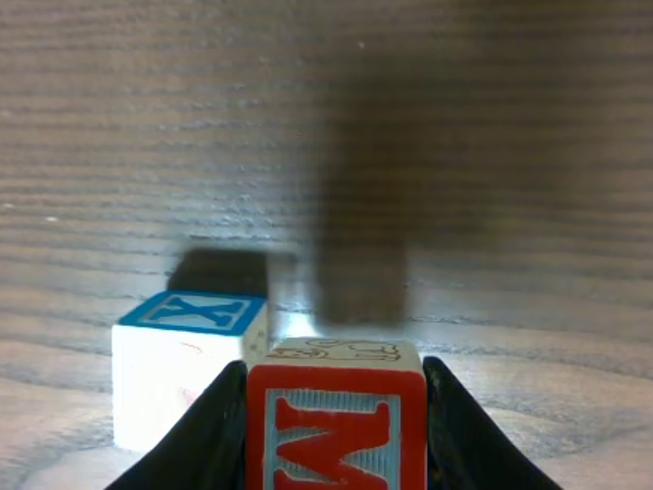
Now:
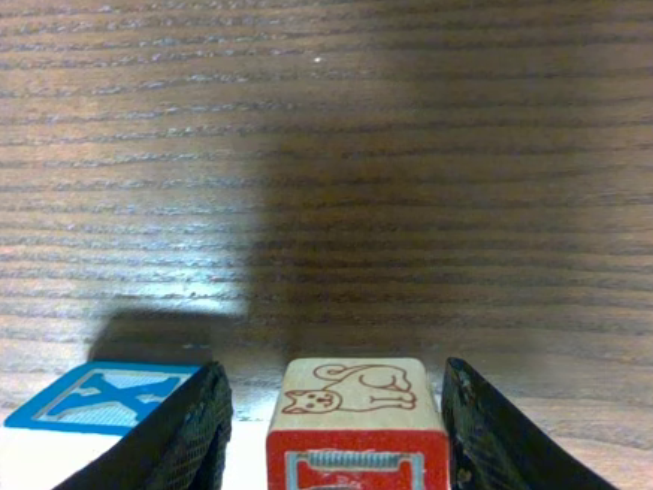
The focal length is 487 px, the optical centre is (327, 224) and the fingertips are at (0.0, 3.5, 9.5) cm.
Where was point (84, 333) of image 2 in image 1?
[164, 267]
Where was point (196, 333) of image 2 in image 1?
[255, 269]
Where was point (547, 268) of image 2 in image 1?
[547, 220]
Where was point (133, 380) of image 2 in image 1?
[206, 302]
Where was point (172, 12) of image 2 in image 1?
[243, 5]
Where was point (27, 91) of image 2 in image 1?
[124, 69]
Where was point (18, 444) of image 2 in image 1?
[129, 336]
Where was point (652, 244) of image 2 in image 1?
[637, 203]
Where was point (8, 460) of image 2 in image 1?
[120, 350]
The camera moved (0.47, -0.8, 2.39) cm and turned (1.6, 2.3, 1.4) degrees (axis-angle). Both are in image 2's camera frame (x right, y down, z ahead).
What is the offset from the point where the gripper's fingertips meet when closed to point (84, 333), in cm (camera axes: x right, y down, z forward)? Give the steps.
In image 1: (164, 267)
Lens distortion: small
Corrected for the turn = (164, 267) rotated by (-1.6, -2.3, -1.4) degrees = (143, 286)
Shift in x = 143 - 84 = 59 px
Pixels from centre = 143 - 327 = -184 px
Depth = (focal length * move right - pixels from centre * move ahead) / shift = (487 * 0.47 - (-184) * 2.39) / 59 = (228.89 - (-439.76)) / 59 = 668.65 / 59 = 11.3 cm
Right of the camera = (x - centre x) * depth / focal length = (84 - 327) * 11.3 / 487 = -5.6 cm
Down from the camera = (y - centre y) * depth / focal length = (333 - 224) * 11.3 / 487 = 2.5 cm
Offset = (right, down, depth) - fingertips = (-5.6, 2.5, 11.3) - (0.0, 3.5, 9.5) = (-5.6, -1.0, 1.8) cm
Is that point where the fingertips would close? no
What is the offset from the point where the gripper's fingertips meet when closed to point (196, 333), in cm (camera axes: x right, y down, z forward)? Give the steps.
In image 1: (255, 269)
Lens distortion: small
Corrected for the turn = (255, 269) rotated by (-1.6, -2.3, -1.4) degrees = (236, 285)
Shift in y = 285 - 333 = -48 px
Pixels from centre = 285 - 224 = 61 px
Depth = (focal length * move down - pixels from centre * move ahead) / shift = (487 * (-0.8) - 61 * 2.39) / (-48) = (-389.6 - 145.79) / (-48) = -535.39 / (-48) = 11.2 cm
Right of the camera = (x - centre x) * depth / focal length = (196 - 327) * 11.2 / 487 = -3.0 cm
Down from the camera = (y - centre y) * depth / focal length = (333 - 224) * 11.2 / 487 = 2.5 cm
Offset = (right, down, depth) - fingertips = (-3.0, 2.5, 11.2) - (0.0, 3.5, 9.5) = (-3.0, -1.0, 1.7) cm
Is that point where the fingertips would close? no
